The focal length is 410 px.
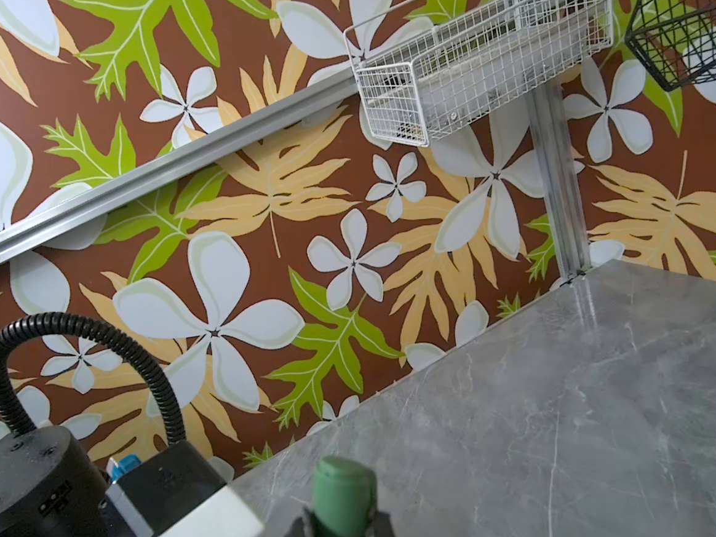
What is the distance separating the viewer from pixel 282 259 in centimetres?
60.7

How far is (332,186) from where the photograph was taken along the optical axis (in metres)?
0.61

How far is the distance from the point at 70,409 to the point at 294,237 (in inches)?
15.21

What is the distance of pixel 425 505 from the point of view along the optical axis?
0.43 metres

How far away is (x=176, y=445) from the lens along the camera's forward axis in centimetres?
13.9

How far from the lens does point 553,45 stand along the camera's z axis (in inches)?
20.02

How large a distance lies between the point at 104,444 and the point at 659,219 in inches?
33.29

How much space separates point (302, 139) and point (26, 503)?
0.51 meters

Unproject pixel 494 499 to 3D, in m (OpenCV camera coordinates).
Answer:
(0.136, 0.217, 0.410)

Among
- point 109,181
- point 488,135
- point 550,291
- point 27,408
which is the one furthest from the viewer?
point 550,291

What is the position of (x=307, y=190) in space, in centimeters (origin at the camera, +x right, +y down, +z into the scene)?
(-7.5, -10.3, 60.2)

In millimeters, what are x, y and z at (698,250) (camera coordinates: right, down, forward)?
(447, -20, 586)

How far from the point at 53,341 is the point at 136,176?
23.9 centimetres

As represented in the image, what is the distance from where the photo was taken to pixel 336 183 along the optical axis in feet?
2.02

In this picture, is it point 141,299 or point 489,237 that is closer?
point 141,299

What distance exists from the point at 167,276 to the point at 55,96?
23.1 cm

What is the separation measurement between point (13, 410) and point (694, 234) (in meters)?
0.73

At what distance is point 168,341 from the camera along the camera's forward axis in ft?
1.86

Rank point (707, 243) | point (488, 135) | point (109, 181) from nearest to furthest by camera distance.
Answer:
point (109, 181) → point (707, 243) → point (488, 135)

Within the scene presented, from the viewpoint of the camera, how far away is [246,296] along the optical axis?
1.957 ft

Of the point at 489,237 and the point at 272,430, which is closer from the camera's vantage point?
the point at 272,430

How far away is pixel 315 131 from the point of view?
1.940ft

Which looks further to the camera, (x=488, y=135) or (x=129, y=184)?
(x=488, y=135)
